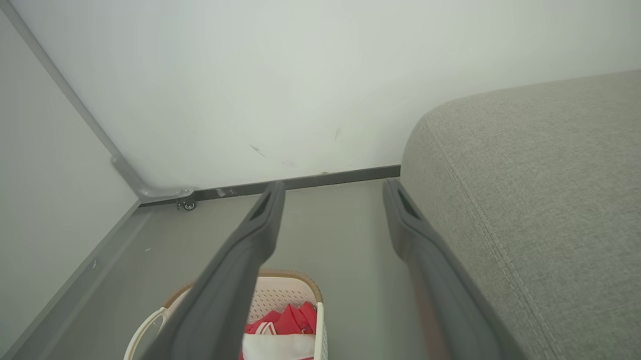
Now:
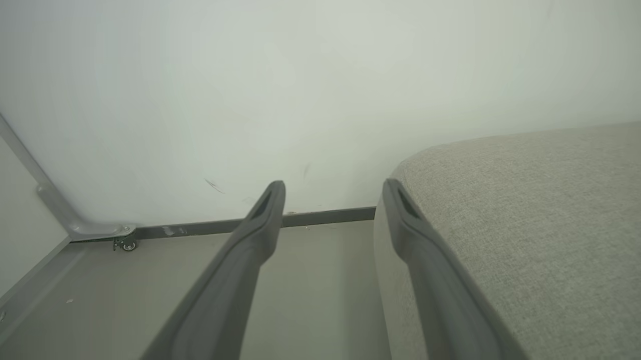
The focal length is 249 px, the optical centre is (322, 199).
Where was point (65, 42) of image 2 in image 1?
[132, 29]
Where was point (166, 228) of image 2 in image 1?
[219, 190]
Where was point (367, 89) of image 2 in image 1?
[394, 52]
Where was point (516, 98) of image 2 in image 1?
[535, 53]
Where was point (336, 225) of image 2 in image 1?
[365, 183]
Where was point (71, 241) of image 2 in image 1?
[141, 203]
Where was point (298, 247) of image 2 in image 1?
[332, 202]
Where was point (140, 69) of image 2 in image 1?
[197, 49]
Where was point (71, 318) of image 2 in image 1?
[151, 261]
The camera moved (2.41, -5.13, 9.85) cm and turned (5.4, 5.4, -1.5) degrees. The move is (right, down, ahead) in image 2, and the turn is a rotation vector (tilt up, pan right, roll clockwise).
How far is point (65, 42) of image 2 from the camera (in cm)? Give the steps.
Same point in image 1: (132, 29)
Lens distortion: too large to triangulate
Depth by eye ≈ 48.2 cm
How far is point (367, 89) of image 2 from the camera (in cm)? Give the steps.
Same point in image 1: (394, 52)
Lens distortion: small
Corrected for the turn = (394, 52) rotated by (-5.4, -5.4, 1.5) degrees = (370, 86)
Parallax in x = 370 − 367 = 3 px, too small to triangulate
Depth by eye ≈ 52.3 cm
